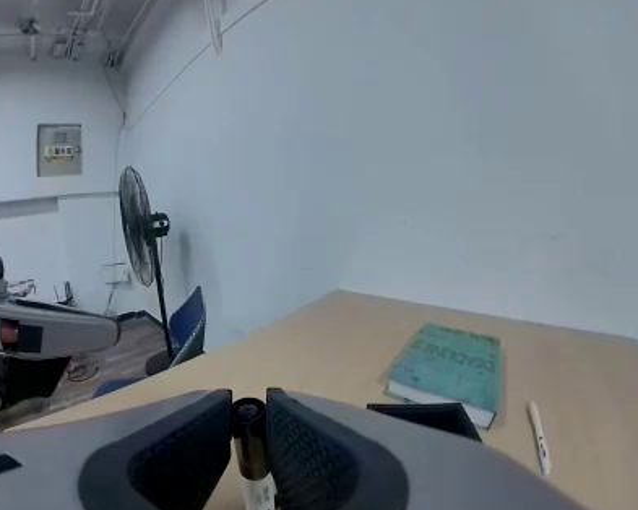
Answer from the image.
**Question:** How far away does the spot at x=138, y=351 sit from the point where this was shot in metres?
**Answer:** about 1.53 m

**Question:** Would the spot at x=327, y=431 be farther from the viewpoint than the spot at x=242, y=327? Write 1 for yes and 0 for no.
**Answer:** 0

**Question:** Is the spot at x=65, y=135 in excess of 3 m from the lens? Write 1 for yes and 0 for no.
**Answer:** 0

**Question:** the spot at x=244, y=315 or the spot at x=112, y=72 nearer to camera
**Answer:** the spot at x=244, y=315

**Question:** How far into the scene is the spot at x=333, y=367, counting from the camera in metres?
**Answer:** about 0.44 m

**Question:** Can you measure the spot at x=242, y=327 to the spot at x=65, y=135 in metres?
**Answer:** about 2.46 m

